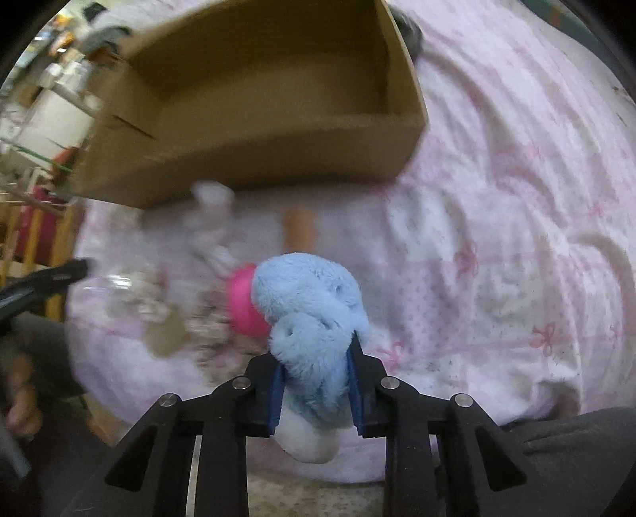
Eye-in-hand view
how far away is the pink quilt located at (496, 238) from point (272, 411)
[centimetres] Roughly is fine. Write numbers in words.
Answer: Seventeen centimetres
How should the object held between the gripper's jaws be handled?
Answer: It should be held with a gentle but secure grip, as it is soft and compresses easily.
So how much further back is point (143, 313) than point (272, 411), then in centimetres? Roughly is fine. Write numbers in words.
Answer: Twelve centimetres
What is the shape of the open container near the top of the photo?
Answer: A rectangular box
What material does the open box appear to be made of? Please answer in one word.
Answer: Cardboard
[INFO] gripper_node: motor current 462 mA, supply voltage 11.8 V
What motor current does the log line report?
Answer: The log line reports a motor current of 462 mA.
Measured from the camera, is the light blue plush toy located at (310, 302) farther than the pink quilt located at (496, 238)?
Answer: No
